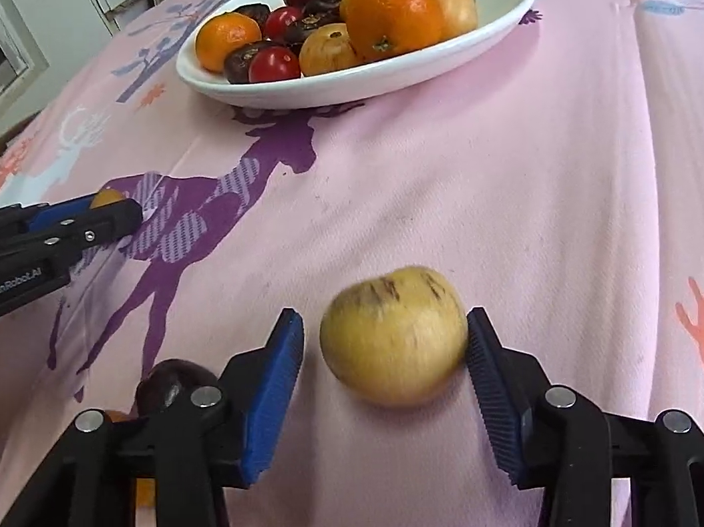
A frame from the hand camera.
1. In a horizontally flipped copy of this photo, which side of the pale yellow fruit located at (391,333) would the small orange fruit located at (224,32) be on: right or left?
right
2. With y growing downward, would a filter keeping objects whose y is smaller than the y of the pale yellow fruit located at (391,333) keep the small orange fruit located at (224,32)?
yes
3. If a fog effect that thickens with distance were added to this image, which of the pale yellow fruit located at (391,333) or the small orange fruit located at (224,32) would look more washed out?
the small orange fruit
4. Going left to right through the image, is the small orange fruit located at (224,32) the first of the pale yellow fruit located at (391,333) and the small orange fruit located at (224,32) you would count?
yes
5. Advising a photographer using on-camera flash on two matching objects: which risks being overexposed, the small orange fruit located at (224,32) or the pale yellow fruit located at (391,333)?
the pale yellow fruit
